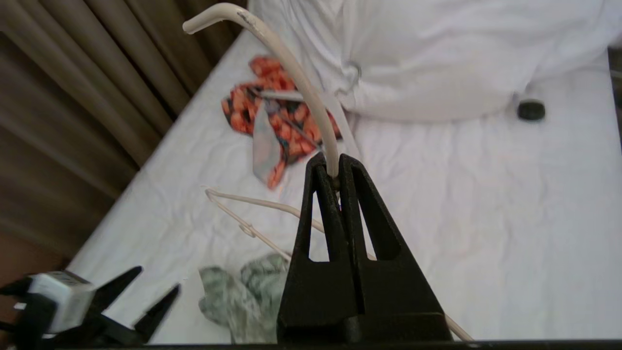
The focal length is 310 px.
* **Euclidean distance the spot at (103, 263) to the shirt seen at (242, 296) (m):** 0.408
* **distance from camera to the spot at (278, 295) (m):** 0.595
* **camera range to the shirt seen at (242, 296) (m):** 0.629
